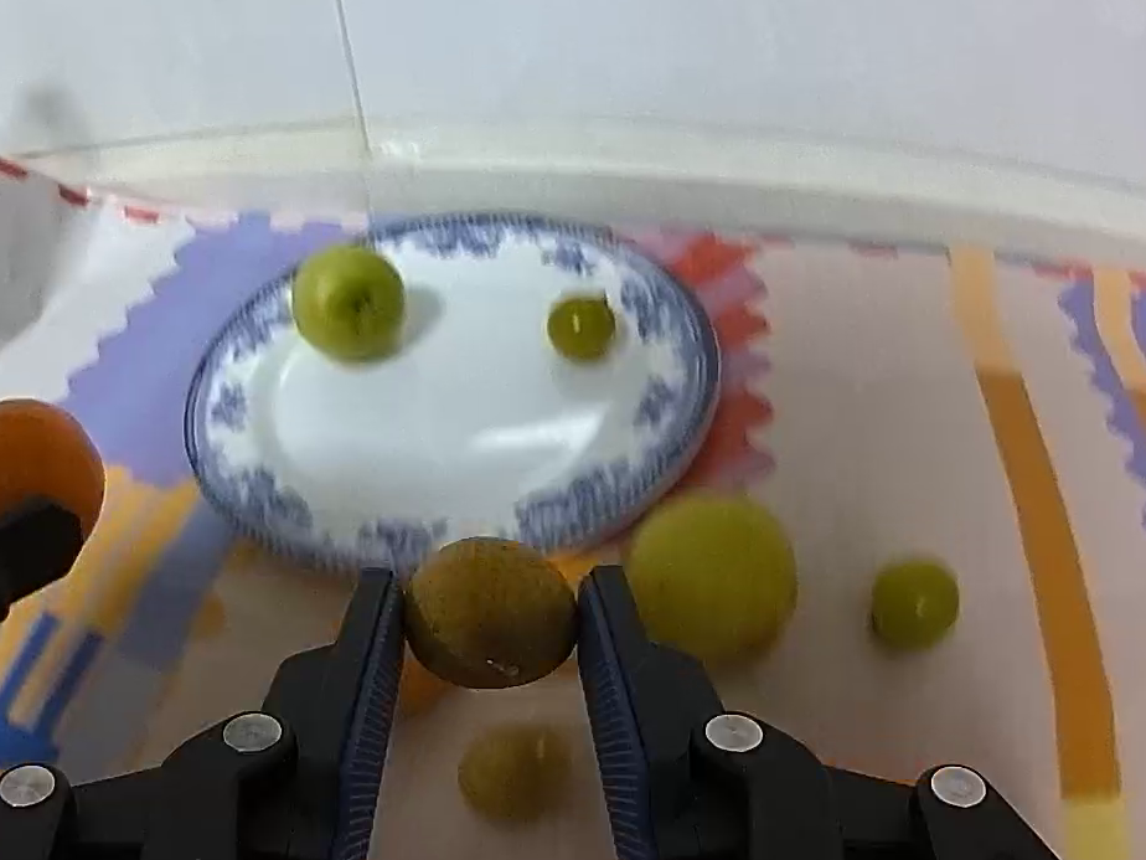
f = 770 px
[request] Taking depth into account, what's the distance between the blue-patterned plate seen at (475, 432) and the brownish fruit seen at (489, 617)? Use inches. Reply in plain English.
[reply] Roughly 7.0 inches in a straight line.
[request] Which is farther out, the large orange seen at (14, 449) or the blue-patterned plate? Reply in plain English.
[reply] The blue-patterned plate, I'd say.
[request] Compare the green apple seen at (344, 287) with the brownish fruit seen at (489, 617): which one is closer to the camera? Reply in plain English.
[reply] The brownish fruit is the nearer one.
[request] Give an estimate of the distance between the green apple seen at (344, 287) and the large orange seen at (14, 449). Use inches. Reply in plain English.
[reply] About 7.2 inches apart.
